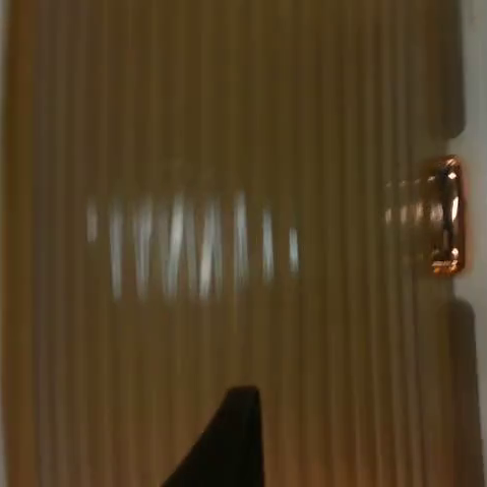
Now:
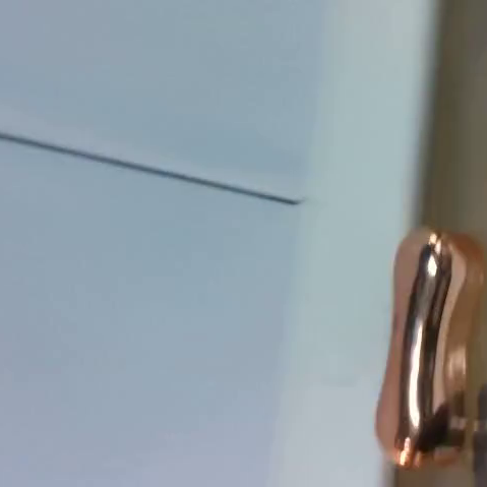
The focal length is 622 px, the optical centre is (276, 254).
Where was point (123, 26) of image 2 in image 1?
out of view
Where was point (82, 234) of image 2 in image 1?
out of view
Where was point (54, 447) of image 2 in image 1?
out of view
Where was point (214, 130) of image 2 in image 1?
out of view
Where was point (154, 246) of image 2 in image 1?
out of view
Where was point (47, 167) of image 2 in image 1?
out of view
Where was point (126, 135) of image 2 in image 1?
out of view
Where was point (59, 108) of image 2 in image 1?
out of view
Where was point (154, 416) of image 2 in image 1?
out of view
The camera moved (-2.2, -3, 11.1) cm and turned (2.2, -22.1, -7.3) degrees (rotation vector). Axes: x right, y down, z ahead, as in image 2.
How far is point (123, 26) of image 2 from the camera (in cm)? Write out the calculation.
In image 1: out of view, so can't triangulate
Depth ≈ 32.5 cm
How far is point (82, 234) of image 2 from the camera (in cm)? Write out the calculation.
In image 1: out of view, so can't triangulate
Depth ≈ 34.4 cm
